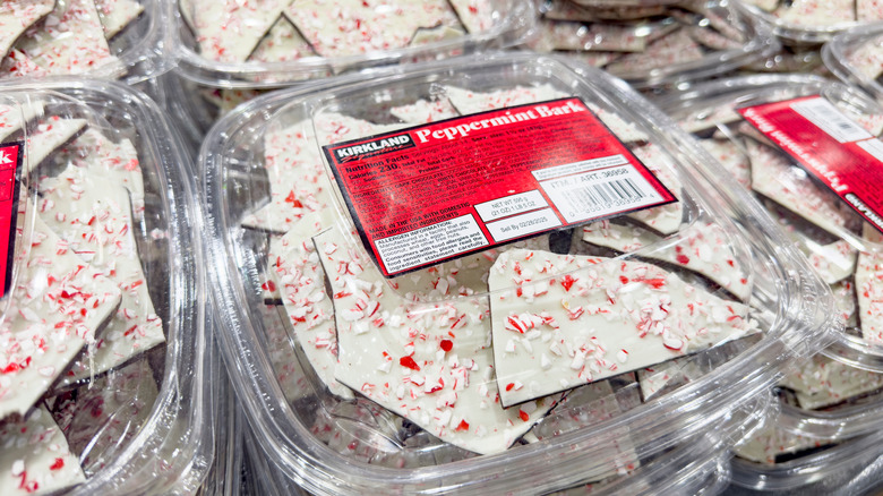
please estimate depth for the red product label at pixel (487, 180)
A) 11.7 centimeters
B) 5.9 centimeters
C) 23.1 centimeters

C

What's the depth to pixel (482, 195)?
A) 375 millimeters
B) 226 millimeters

B

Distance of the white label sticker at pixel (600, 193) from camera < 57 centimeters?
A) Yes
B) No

A

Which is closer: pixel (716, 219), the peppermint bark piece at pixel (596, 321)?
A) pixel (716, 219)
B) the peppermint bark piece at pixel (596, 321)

B

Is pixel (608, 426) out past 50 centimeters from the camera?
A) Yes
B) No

B

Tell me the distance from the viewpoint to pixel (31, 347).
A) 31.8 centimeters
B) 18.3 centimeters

B

